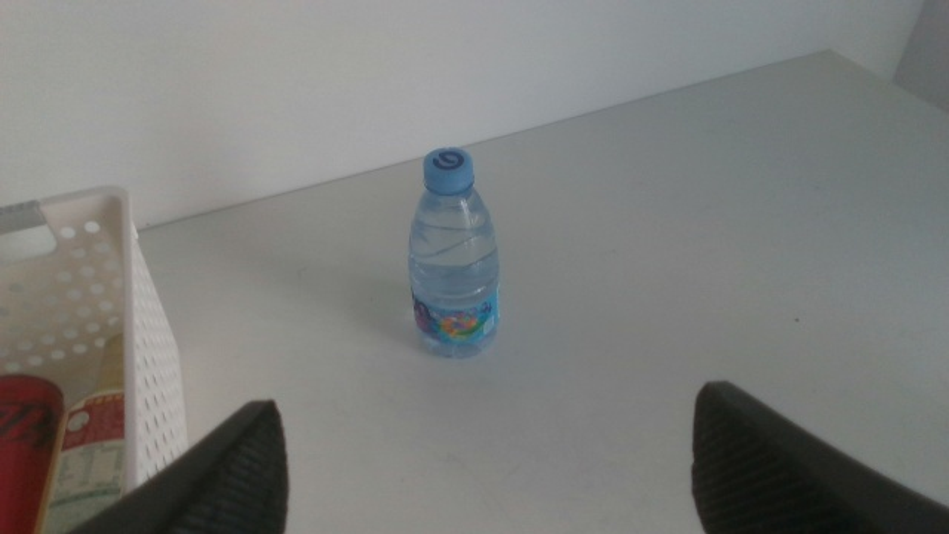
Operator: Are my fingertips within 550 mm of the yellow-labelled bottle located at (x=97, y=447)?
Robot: Yes.
